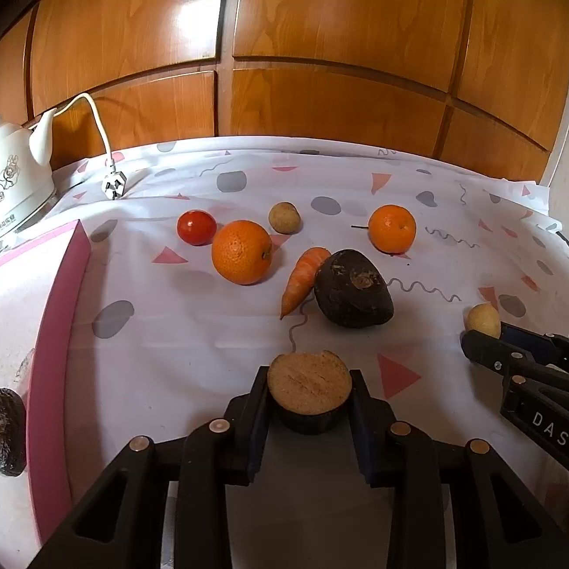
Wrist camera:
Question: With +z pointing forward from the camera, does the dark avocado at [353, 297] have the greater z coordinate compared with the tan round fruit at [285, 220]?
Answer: no

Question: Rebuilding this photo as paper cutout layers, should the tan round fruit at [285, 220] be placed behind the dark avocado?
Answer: yes

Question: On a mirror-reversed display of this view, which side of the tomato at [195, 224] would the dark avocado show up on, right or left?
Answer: left

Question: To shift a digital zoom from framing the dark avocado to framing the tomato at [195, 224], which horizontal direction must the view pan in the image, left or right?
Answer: left

